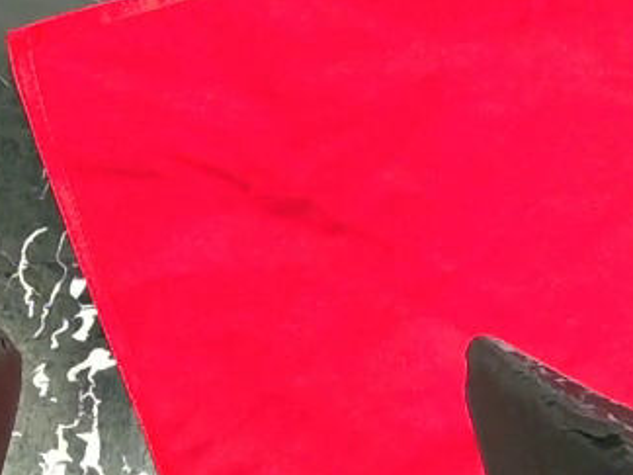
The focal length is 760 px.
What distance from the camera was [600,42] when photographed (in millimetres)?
435

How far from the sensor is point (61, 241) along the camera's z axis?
33.8 centimetres

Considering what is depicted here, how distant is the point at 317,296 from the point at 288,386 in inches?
1.77

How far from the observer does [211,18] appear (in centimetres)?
37.1

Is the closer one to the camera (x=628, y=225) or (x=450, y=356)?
(x=450, y=356)

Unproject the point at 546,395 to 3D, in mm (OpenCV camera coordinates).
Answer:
(34, 23, 115)

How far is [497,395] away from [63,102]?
0.890ft

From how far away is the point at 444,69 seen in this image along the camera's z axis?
0.404 meters

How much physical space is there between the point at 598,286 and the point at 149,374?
240 millimetres

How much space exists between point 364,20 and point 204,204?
12.8cm

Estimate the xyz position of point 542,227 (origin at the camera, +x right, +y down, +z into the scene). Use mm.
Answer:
(117, -5, 409)

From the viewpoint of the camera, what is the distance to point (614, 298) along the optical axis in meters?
0.417

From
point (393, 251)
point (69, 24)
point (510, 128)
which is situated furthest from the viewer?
point (510, 128)

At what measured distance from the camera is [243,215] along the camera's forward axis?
0.363 meters

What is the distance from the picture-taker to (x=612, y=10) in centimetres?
44.0

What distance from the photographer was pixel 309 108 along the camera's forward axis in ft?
1.245

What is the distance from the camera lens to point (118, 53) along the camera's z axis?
35.4 centimetres

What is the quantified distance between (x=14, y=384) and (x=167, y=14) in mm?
263

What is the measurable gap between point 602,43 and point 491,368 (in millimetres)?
348

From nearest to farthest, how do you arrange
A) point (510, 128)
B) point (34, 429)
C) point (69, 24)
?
1. point (34, 429)
2. point (69, 24)
3. point (510, 128)

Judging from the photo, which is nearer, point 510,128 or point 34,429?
point 34,429

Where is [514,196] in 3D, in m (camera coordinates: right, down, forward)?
(0.103, -0.021, 0.407)
